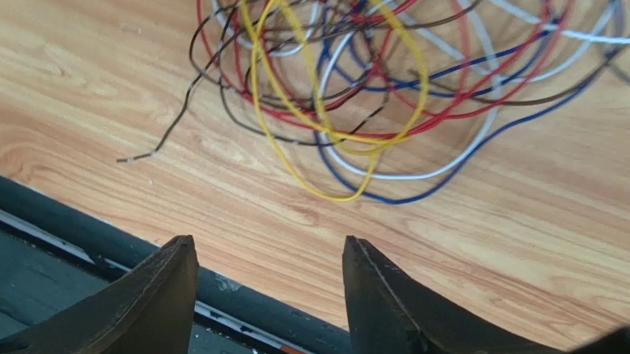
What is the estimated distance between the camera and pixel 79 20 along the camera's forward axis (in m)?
0.271

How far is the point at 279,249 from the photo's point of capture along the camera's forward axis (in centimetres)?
28.7

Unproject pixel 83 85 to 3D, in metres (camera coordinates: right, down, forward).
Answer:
(-0.130, -0.051, 0.282)

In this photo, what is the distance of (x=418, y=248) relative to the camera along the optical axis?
271 mm

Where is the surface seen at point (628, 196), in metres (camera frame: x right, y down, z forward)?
(0.139, 0.009, 0.243)

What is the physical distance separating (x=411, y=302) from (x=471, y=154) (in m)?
0.168

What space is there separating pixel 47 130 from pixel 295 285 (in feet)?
0.566

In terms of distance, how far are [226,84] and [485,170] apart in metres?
0.134

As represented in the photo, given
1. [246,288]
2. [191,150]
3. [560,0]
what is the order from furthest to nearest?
[246,288] → [191,150] → [560,0]

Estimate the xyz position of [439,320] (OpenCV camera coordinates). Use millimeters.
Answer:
(20, 24, 87)

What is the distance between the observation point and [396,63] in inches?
9.66

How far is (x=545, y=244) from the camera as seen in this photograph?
257 mm

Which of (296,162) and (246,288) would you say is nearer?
(296,162)

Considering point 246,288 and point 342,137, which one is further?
point 246,288

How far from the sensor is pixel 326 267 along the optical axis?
0.285 metres

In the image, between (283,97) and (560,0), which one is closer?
(560,0)

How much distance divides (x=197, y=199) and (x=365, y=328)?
0.195 meters

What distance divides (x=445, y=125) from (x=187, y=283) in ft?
0.522

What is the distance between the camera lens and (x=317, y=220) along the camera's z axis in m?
0.278

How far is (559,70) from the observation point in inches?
9.16

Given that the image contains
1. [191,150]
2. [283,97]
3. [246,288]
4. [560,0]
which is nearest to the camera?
[560,0]

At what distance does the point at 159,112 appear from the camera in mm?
277

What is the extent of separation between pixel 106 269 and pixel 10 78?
13.0 centimetres
